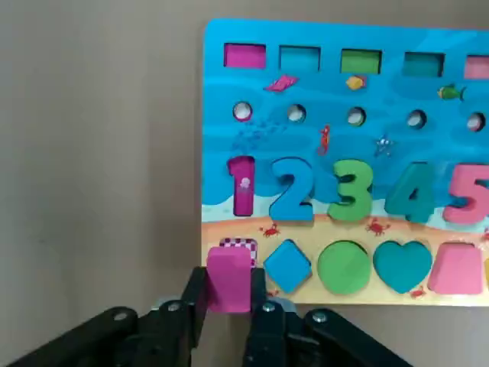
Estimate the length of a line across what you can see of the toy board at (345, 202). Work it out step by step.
Actual span ~ 18.8 cm
Edge pixels: (344, 302), (348, 25)
Apparent span = sqrt((348 - 344)**2 + (302 - 25)**2) = 277 px
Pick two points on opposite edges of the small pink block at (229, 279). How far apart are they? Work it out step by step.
Actual span ~ 3.3 cm
Edge pixels: (229, 247), (229, 312)
Apparent span = 312 - 247 = 65 px
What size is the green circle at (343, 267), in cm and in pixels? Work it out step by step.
Actual span ~ 3.8 cm
Edge pixels: (343, 240), (343, 293)
Apparent span = 293 - 240 = 53 px
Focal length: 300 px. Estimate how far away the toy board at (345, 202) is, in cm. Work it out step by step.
Depth = focal length * actual span / apparent span = 300 * 18.8 / 277 = 20.4 cm
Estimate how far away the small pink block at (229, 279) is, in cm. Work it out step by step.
Depth = focal length * actual span / apparent span = 300 * 3.3 / 65 = 15.2 cm
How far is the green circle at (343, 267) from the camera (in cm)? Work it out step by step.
Depth = focal length * actual span / apparent span = 300 * 3.8 / 53 = 21.5 cm
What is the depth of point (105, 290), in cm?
20.9
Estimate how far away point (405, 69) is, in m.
0.19
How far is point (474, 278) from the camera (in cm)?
21.0
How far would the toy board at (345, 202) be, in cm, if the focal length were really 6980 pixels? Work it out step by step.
Depth = focal length * actual span / apparent span = 6980 * 18.8 / 277 = 473.7 cm
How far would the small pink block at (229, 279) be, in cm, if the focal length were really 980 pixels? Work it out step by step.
Depth = focal length * actual span / apparent span = 980 * 3.3 / 65 = 49.8 cm
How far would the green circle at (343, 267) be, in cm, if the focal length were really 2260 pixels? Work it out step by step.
Depth = focal length * actual span / apparent span = 2260 * 3.8 / 53 = 162.0 cm
